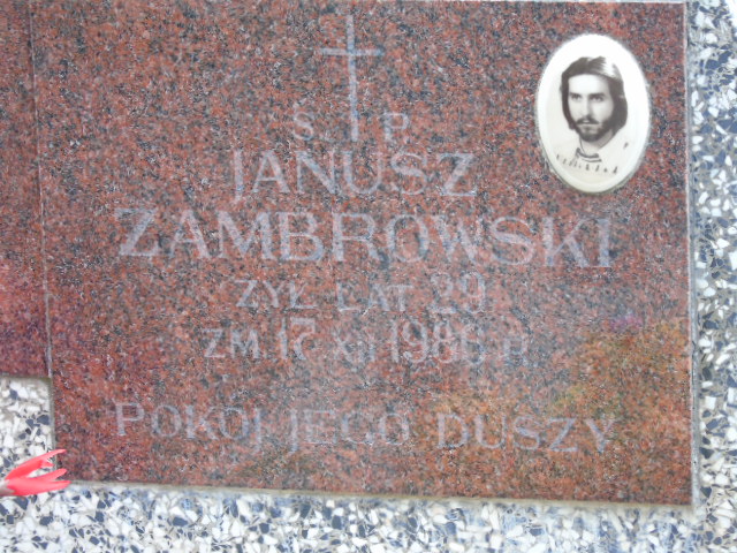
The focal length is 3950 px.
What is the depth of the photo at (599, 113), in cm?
303.4
